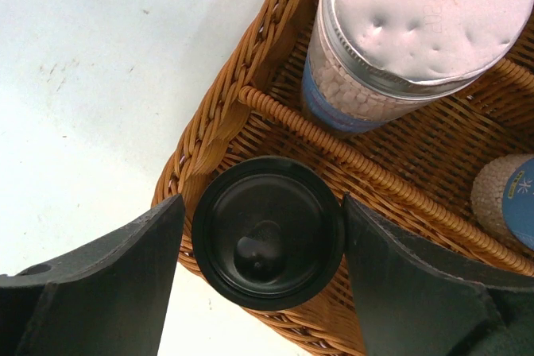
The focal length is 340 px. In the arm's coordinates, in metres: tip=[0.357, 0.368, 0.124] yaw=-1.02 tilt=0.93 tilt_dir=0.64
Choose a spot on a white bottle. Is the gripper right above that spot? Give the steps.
White bottle: pixel (268, 230)
Going straight down, the gripper lands at: (260, 204)
Error right in the image ≈ 0.005 m
Error up in the image ≈ -0.009 m
Image right, in the arm's axes = (cos(yaw), sin(yaw)) = (cos(-1.02), sin(-1.02)) = (0.523, -0.852)
Image up, in the arm's axes = (-sin(yaw), cos(yaw)) = (0.852, 0.523)
Move = error right × image right + error up × image up = 0.005 × (0.523, -0.852) + (-0.009) × (0.852, 0.523) = (-0.005, -0.009) m
New position = tip + move = (0.357, 0.368) + (-0.005, -0.009) = (0.352, 0.359) m
Distance to move = √((-0.005)² + (-0.009)²) = 0.010 m
Lined up (within 0.02 m)? 0.010 < 0.02, so yes
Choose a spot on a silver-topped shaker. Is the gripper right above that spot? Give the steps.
Silver-topped shaker: pixel (417, 30)
Going straight down, the gripper lands at: (260, 204)
Error right in the image ≈ 0.049 m
Error up in the image ≈ 0.053 m
Image right, in the arm's axes = (cos(yaw), sin(yaw)) = (cos(-1.02), sin(-1.02)) = (0.523, -0.852)
Image up, in the arm's axes = (-sin(yaw), cos(yaw)) = (0.852, 0.523)
Move = error right × image right + error up × image up = 0.049 × (0.523, -0.852) + 0.053 × (0.852, 0.523) = (0.071, -0.014) m
New position = tip + move = (0.357, 0.368) + (0.071, -0.014) = (0.428, 0.354) m
Distance to move = √(0.071² + (-0.014)²) = 0.072 m
Lined up (within 0.02 m)? 0.072 ≥ 0.02, so no
